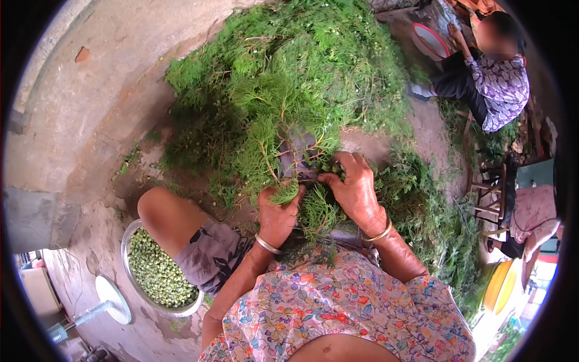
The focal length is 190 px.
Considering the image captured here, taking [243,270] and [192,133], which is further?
[192,133]

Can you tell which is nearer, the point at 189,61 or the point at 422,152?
the point at 189,61

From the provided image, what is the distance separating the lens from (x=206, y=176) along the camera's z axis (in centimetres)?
74.9

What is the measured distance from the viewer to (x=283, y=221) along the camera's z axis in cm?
28.7

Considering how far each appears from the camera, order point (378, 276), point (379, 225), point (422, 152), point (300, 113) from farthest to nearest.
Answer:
point (422, 152)
point (300, 113)
point (379, 225)
point (378, 276)

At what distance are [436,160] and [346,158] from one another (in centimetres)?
88.6

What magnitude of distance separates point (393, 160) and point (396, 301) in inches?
27.23

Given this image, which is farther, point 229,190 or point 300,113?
point 229,190

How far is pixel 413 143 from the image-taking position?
764 mm

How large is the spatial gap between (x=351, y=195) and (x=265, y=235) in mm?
151

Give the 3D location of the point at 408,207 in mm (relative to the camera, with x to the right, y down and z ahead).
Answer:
(488, 108, 615)

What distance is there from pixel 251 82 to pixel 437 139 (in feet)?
3.375

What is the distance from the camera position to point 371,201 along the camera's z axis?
0.891ft

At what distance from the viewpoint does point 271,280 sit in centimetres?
25.6

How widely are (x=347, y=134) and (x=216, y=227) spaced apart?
0.647m

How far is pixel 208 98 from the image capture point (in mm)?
692

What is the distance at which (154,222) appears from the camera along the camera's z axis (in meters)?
0.292

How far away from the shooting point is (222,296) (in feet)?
0.891

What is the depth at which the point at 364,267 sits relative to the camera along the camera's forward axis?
244mm

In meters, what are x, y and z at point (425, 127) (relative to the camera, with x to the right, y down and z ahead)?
(0.777, -0.292, 0.781)

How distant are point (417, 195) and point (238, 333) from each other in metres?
0.788

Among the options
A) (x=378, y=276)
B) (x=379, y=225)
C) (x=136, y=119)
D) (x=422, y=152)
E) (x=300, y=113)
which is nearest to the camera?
(x=378, y=276)

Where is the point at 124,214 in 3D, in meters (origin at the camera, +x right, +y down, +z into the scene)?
(-0.894, 0.192, 0.719)
